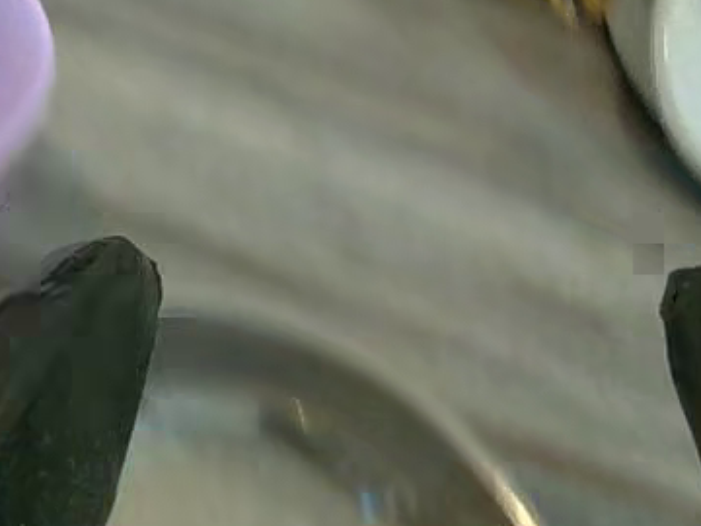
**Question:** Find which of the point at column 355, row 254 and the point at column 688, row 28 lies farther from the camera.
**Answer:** The point at column 688, row 28.

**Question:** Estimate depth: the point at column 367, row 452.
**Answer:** 174 mm.

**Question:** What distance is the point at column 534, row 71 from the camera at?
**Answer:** 439 mm.

